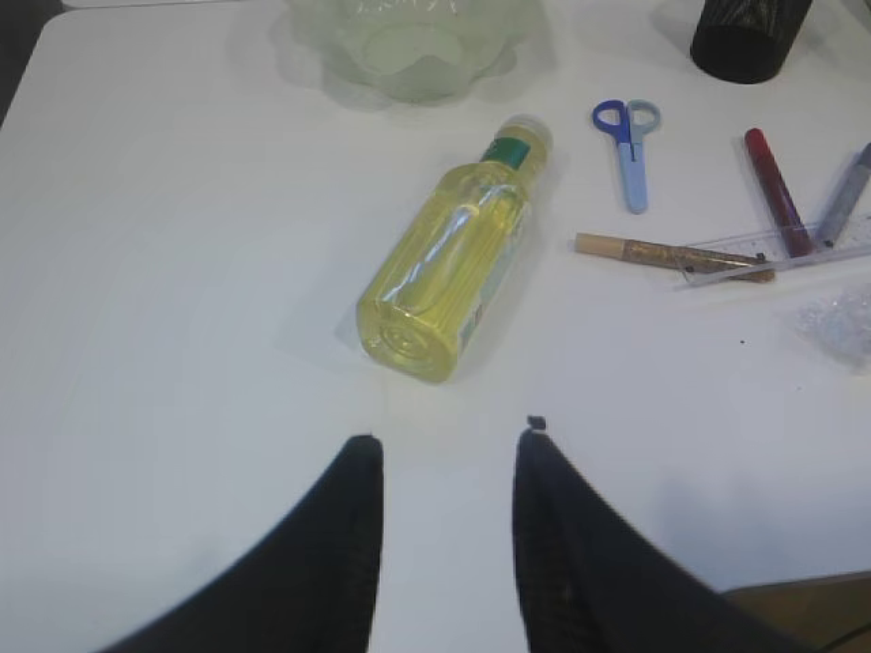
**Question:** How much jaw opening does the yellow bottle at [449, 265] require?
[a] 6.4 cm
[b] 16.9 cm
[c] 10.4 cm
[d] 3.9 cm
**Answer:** [a] 6.4 cm

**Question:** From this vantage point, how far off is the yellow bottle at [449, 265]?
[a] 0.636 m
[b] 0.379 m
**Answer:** [b] 0.379 m

